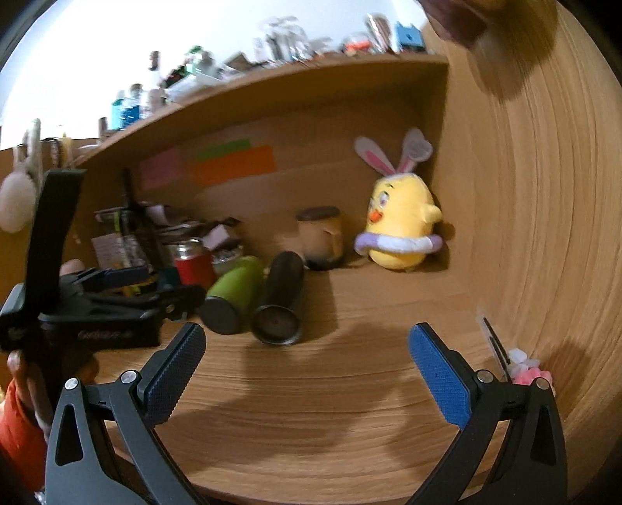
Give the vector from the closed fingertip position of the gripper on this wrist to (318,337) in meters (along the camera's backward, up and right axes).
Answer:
(-0.170, -0.067, 0.016)

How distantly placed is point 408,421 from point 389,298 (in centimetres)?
21.5

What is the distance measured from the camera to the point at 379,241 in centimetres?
37.7

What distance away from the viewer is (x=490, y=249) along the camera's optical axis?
0.247 m

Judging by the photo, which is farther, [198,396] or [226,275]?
[226,275]

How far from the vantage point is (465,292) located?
1.045 ft

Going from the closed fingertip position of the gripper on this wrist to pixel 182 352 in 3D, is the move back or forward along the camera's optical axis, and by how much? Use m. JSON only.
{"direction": "back", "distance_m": 0.044}

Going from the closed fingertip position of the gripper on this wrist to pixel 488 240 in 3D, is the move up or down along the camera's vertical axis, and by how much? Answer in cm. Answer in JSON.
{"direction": "up", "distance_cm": 5.9}

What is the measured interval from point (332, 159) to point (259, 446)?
51.4 cm

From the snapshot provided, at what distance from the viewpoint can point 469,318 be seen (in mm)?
265

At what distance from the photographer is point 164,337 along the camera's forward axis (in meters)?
0.329

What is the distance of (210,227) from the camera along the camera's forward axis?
1.664ft

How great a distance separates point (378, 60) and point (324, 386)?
40.4 centimetres

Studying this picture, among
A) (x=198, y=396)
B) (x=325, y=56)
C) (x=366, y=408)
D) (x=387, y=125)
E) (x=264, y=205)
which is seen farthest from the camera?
(x=264, y=205)

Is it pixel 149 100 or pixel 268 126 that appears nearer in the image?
pixel 149 100

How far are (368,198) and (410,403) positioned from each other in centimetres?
43.4

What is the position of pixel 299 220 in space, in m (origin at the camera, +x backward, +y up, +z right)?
(-0.474, 0.074, -0.014)

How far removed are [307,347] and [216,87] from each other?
1.236 feet

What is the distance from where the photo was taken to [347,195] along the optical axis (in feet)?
1.701

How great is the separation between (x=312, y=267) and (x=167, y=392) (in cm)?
43.9

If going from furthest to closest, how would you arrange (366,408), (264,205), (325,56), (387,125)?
1. (264,205)
2. (387,125)
3. (325,56)
4. (366,408)

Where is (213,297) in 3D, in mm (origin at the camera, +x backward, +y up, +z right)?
(-310, -55, -127)

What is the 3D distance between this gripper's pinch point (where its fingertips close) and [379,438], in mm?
131

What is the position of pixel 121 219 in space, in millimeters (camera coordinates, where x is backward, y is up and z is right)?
(-381, 79, -380)

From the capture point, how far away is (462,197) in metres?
0.307

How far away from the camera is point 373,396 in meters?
0.197

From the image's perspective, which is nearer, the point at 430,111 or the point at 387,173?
the point at 430,111
